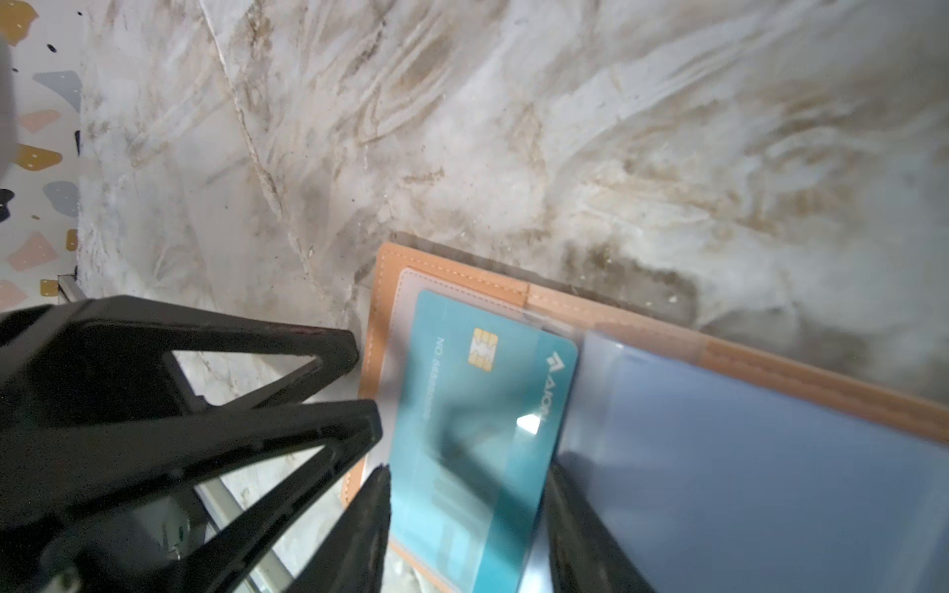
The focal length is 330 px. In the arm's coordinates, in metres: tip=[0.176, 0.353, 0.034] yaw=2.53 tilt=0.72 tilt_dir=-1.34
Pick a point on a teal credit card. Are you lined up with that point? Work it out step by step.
Teal credit card: pixel (489, 371)
Spot straight below the gripper: (481, 469)
Error right in the image ≈ 0.003 m
Error up in the image ≈ 0.028 m
Image right, in the arm's axes = (cos(yaw), sin(yaw)) = (cos(2.53), sin(2.53)) = (-0.819, 0.574)
Image up, in the arm's axes = (-sin(yaw), cos(yaw)) = (-0.574, -0.819)
Move = error right × image right + error up × image up = 0.003 × (-0.819, 0.574) + 0.028 × (-0.574, -0.819) = (-0.019, -0.021) m
Goal = tip + move = (0.176, 0.353) + (-0.019, -0.021) = (0.157, 0.332) m
Length of the move = √((-0.019)² + (-0.021)²) = 0.028 m
Lined up (within 0.02 m)? 0.028 ≥ 0.02, so no
